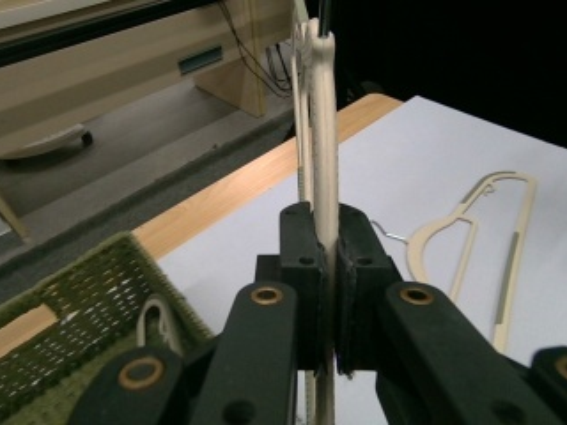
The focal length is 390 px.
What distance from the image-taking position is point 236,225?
20.96 inches

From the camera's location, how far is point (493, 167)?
0.592 meters

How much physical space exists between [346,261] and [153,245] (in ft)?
1.632

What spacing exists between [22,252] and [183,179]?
0.622 meters

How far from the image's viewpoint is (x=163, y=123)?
6.256 feet

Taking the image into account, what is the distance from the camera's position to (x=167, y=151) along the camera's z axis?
172.6 cm

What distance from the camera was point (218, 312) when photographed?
433mm

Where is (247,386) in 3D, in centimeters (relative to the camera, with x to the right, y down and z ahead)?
(-0.5, 2.3, 5.1)

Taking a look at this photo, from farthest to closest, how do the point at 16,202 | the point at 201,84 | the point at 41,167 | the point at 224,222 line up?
1. the point at 201,84
2. the point at 41,167
3. the point at 16,202
4. the point at 224,222

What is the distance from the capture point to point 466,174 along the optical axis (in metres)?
0.584

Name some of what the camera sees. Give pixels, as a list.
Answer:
- hanger (325, 131)

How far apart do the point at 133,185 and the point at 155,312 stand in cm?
126.5

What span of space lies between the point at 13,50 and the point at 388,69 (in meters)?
1.151

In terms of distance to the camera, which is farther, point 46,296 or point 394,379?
point 46,296

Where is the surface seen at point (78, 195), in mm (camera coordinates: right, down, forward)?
(-822, -68, 1532)

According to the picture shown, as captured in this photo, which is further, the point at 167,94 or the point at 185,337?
the point at 167,94

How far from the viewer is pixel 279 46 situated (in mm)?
2012

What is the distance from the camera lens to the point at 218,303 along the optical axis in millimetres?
442
